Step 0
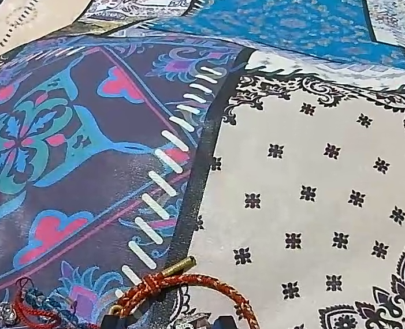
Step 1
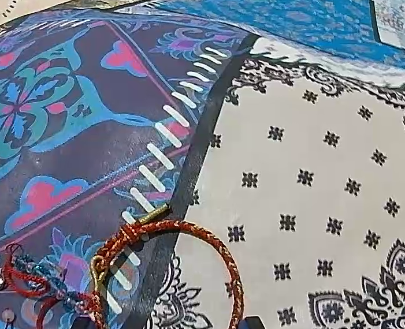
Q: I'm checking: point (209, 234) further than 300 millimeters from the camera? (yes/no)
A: No
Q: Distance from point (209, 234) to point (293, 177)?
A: About 41 millimeters
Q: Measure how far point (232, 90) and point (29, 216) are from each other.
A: About 106 millimeters
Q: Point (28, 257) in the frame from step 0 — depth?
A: About 139 millimeters
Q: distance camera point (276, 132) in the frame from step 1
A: About 151 millimeters
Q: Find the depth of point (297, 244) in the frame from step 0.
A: About 130 millimeters
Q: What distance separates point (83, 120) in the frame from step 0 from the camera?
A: About 173 millimeters
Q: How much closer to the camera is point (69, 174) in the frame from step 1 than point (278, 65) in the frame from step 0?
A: 50 millimeters
